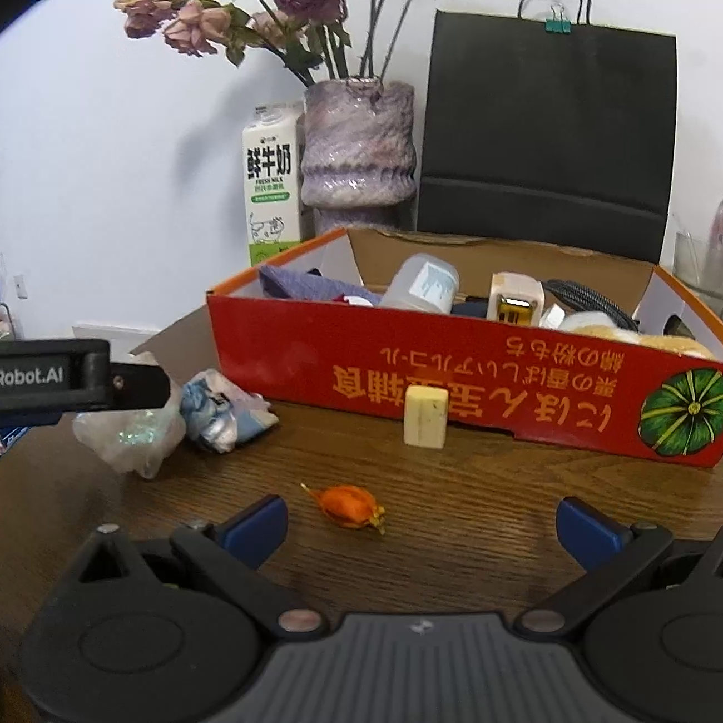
- Which half of the photo, right or left, would you crop off to get rid of the cream charger?
[a] right [b] left
- [a] right
- If you scatter-plot the objects' pixel coordinates on matplotlib's default y-up axes without inverting them, which of the crumpled blue-white wrapper or the cream charger is plotted lower?
[a] the cream charger [b] the crumpled blue-white wrapper
- [a] the cream charger
- Select true or false: the orange dried fruit at (347, 503) is to the left of the crumpled blue-white wrapper.
[a] false [b] true
- [a] false
- Suppose the cream charger was accidentally set down in the orange dried fruit at (347, 503)'s spot. To return it, should it go right or left in this view?
[a] right [b] left
- [a] right
- Scanning the photo from its left edge to its right, does the centre come before or after the red cardboard box at (478, 384)?
[a] before [b] after
- [a] before
- To set a cup at the far right of the pair in the image, next to which object should it go, the crumpled blue-white wrapper or the white bottle at (422, 282)?
[a] the crumpled blue-white wrapper [b] the white bottle
- [b] the white bottle
